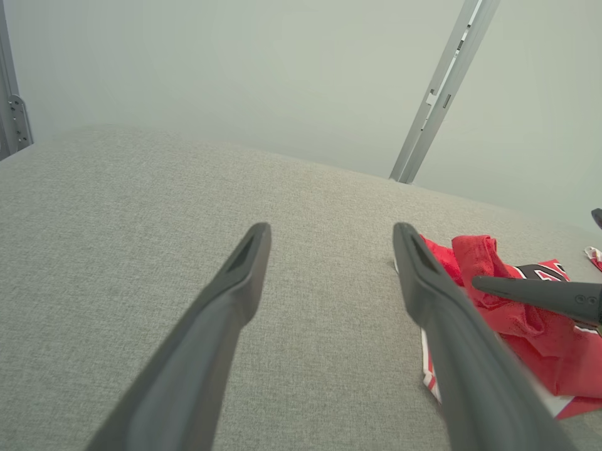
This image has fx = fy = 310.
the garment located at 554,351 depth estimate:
22 cm
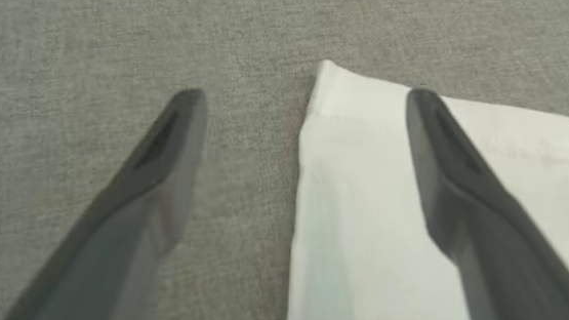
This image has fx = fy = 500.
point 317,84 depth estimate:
16 cm
